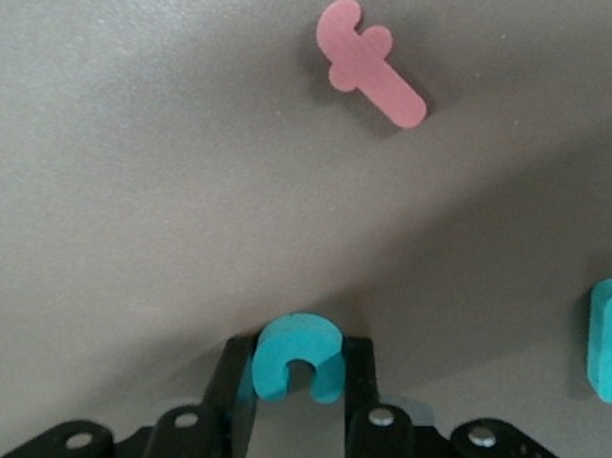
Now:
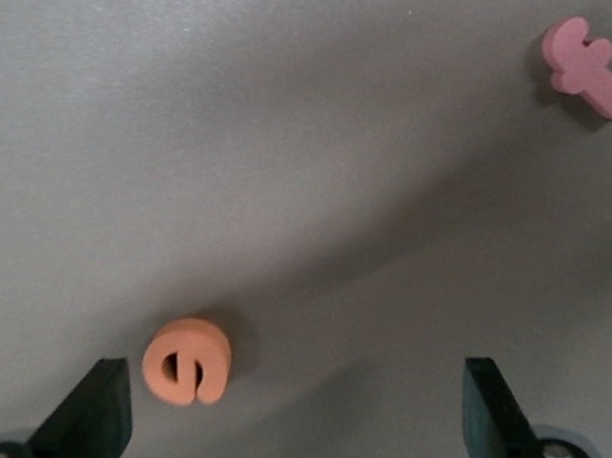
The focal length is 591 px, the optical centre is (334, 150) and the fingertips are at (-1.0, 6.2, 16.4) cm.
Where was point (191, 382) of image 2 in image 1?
out of view
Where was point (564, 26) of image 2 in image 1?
[330, 9]
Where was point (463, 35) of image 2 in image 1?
[222, 13]
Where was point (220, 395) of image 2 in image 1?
out of view
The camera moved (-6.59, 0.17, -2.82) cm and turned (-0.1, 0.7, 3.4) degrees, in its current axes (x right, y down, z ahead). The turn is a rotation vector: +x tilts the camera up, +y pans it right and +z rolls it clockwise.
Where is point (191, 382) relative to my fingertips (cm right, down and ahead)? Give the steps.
In image 1: out of view, so can't triangulate
Depth by eye ≈ 17.7 cm
Right of the camera = (x - centre x) × depth / focal length = (191 - 334) × 17.7 / 591 = -4.3 cm
Down from the camera = (y - centre y) × depth / focal length = (382 - 150) × 17.7 / 591 = 6.9 cm
From the fingertips = (right, down, depth) - fingertips = (-4.3, 6.9, 17.7) - (-1.0, 6.2, 16.4) = (-3.3, 0.7, 1.3) cm
Would closing now pinch that exact spot? maybe
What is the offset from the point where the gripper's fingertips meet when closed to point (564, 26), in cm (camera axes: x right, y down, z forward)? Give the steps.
In image 1: (330, 9)
Lens distortion: small
With the camera's turn undone = (330, 9) rotated by (0.1, -0.7, -3.4) degrees = (314, 9)
Shift in x = 314 - 564 = -250 px
Pixels from centre = 314 - 334 = -20 px
Depth = (focal length × move right - pixels from centre × move ahead) / shift = (591 × (-6.59) - (-20) × (-2.82)) / (-250) = (-3894.69 - 56.4) / (-250) = -3951.09 / (-250) = 15.8 cm
Right of the camera = (x - centre x) × depth / focal length = (564 - 334) × 15.8 / 591 = 6.1 cm
Down from the camera = (y - centre y) × depth / focal length = (26 - 150) × 15.8 / 591 = -3.3 cm
From the fingertips = (right, down, depth) - fingertips = (6.1, -3.3, 15.8) - (-1.0, 6.2, 16.4) = (7.1, -9.5, -0.6) cm
Would closing now pinch that exact spot? no
